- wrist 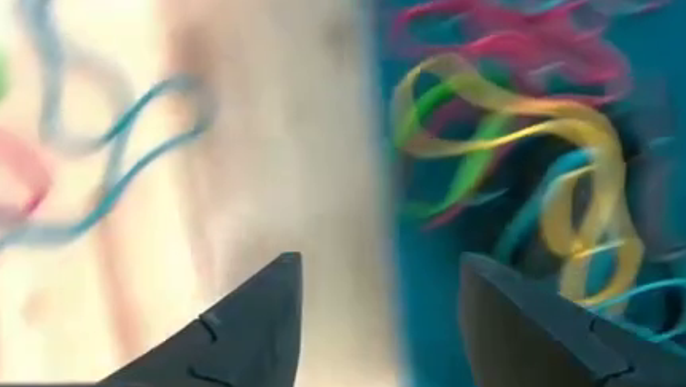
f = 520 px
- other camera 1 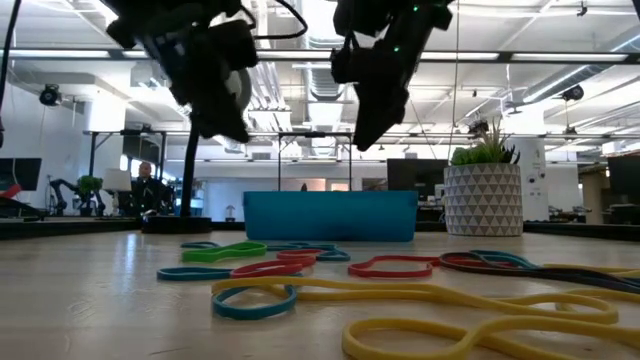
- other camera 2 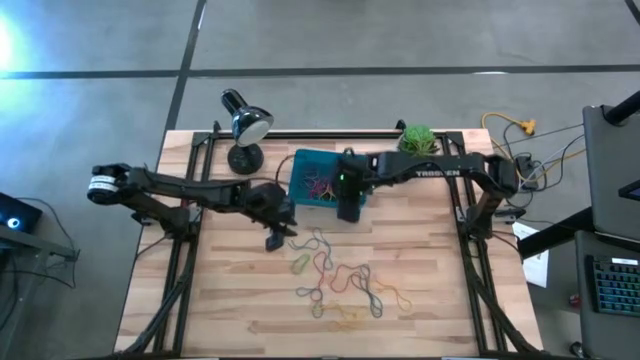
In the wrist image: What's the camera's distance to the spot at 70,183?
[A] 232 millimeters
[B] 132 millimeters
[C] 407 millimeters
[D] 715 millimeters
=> A
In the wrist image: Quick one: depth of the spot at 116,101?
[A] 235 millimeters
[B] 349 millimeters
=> A
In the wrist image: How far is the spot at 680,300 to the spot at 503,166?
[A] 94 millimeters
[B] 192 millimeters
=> A
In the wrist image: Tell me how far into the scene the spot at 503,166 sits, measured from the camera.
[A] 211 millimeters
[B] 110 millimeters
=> A
